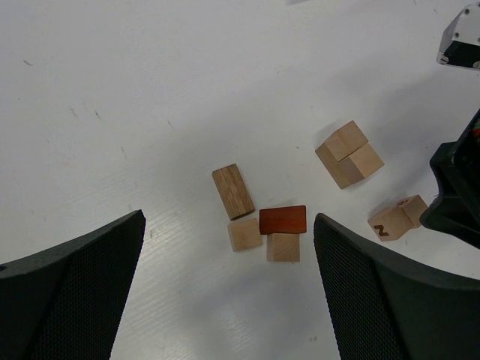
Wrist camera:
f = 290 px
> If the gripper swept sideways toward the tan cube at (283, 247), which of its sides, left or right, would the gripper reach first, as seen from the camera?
Left.
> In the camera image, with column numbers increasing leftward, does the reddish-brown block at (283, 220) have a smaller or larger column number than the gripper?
Smaller.
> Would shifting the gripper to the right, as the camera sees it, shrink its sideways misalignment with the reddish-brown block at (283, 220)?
Yes.
